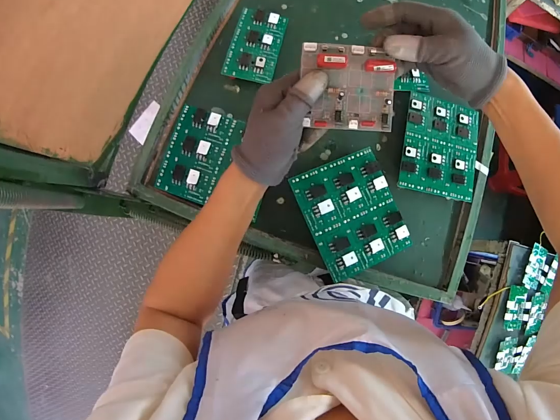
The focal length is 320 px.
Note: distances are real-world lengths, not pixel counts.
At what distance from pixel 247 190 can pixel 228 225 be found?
4.0cm

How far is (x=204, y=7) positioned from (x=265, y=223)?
0.369 metres

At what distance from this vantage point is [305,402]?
189 millimetres

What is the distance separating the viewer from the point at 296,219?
48.6 centimetres

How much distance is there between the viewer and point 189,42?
44.1 centimetres

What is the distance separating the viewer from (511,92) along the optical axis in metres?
0.219

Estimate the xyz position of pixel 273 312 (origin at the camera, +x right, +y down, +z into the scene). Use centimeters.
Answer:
(-0.8, 9.9, 29.9)

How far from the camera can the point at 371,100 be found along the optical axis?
275 millimetres

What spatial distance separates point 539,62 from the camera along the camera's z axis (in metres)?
1.016

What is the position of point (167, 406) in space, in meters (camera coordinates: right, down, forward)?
(-0.088, 0.144, 0.193)

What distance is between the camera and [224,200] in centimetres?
31.3

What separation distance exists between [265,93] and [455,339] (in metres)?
1.100

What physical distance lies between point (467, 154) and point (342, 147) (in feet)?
0.681

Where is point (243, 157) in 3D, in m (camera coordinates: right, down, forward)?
(-0.035, -0.049, 0.301)

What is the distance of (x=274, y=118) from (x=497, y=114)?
0.214m

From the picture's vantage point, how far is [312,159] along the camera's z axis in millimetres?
493

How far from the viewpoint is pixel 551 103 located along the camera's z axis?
1.126 metres
